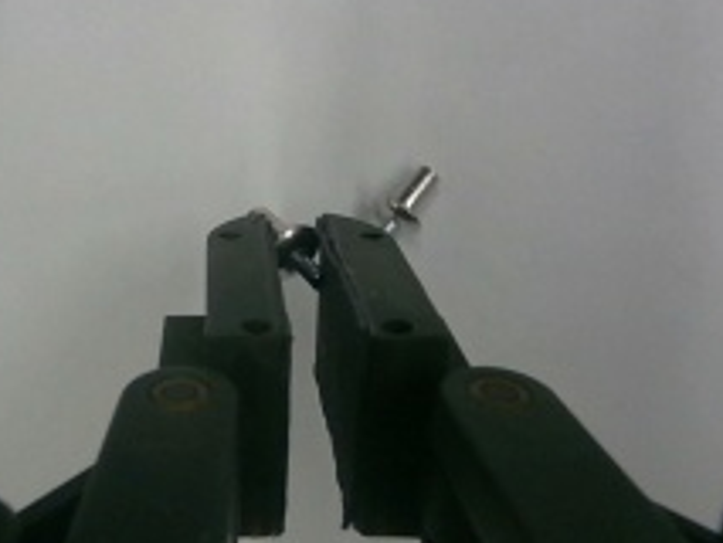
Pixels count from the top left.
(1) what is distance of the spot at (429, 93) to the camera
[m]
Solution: 0.136 m.
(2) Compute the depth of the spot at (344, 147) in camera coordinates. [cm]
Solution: 13.5 cm.
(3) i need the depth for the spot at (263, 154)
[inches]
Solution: 5.2 in.
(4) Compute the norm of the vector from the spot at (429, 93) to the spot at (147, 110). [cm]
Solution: 5.1 cm.
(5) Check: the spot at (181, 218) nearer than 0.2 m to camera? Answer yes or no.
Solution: Yes.
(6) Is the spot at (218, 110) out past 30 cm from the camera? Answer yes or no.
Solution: No.
